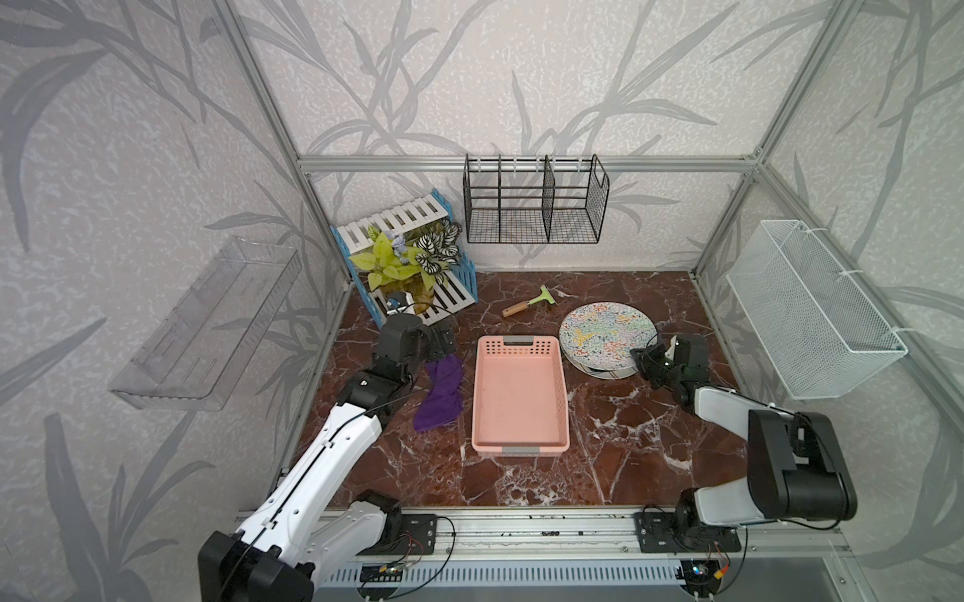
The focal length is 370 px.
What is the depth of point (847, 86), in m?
0.734
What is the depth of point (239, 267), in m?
0.787
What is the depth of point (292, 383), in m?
0.983
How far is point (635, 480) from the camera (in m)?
0.823
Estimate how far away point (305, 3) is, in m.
0.723
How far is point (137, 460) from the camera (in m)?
0.576
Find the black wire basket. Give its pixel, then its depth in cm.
(506, 200), 106.2 cm
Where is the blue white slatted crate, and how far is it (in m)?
(349, 236), 0.926 m
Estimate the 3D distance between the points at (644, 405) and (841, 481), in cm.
49.9
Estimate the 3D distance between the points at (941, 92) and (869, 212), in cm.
19.9
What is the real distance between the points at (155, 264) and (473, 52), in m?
0.714
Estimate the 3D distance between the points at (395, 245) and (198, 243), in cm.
37.4
